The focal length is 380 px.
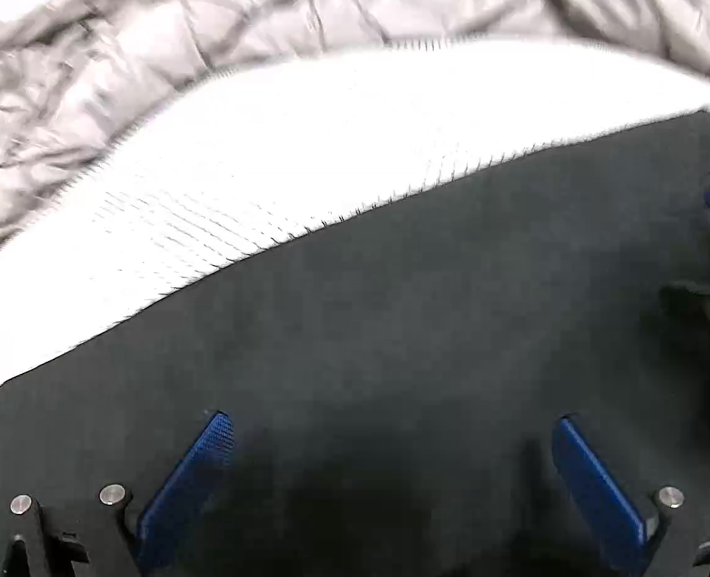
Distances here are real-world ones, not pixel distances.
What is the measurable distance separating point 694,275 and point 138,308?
0.306 meters

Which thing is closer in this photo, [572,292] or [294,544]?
[294,544]

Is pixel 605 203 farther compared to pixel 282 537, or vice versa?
pixel 605 203

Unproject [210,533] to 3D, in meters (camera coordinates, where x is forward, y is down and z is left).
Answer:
(0.115, 0.091, 0.058)

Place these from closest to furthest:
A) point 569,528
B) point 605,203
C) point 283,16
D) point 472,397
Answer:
point 569,528, point 472,397, point 605,203, point 283,16

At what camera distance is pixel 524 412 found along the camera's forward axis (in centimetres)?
12.3

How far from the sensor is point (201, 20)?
1.374 feet

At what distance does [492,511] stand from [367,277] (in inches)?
4.52

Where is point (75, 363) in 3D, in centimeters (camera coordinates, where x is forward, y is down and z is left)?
(18.0, 4.1, 17.0)

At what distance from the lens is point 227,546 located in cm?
11.1

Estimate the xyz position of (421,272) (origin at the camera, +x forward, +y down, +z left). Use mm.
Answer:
(175, -8, -31)

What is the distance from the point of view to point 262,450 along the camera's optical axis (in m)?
0.134

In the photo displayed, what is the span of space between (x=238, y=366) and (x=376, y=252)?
3.37 inches

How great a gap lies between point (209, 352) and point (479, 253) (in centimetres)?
13.6

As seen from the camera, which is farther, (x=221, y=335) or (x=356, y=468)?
(x=221, y=335)

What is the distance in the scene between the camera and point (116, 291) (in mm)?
207

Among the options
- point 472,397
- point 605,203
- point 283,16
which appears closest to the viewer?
point 472,397

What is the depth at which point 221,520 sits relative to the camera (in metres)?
0.118

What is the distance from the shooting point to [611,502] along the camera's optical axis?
2.32 inches

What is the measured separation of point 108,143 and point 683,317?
576mm

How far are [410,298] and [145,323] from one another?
14.2 centimetres

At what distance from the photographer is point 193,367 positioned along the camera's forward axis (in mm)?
164

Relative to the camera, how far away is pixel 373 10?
16.57 inches
